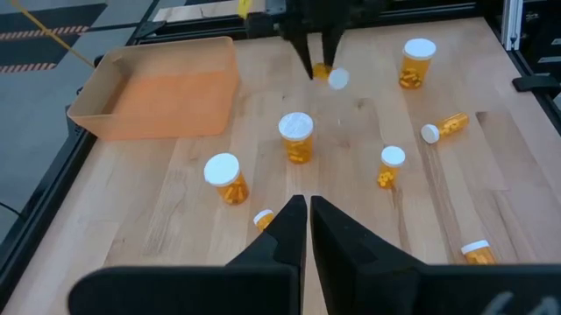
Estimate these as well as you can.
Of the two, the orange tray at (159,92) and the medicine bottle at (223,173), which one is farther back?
the orange tray
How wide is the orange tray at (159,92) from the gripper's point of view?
26.8 centimeters
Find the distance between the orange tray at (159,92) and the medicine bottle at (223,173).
30.9 centimeters
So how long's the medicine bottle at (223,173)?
7.1 centimeters
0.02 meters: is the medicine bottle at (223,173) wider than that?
yes
